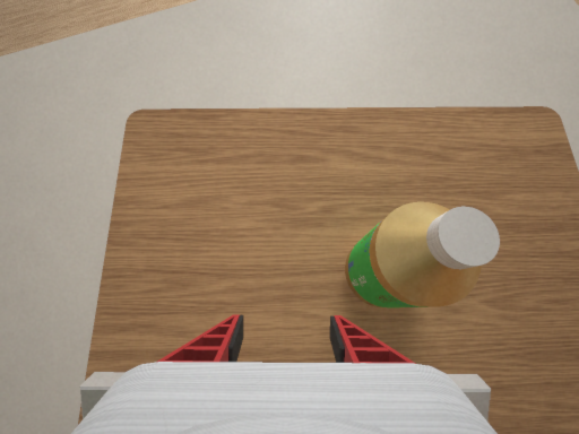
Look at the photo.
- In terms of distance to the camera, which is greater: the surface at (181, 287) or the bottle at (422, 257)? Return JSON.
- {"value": "surface at (181, 287)"}
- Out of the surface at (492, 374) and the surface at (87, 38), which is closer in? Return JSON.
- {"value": "surface at (492, 374)"}
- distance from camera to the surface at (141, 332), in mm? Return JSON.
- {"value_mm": 266}
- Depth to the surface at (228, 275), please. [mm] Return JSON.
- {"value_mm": 282}
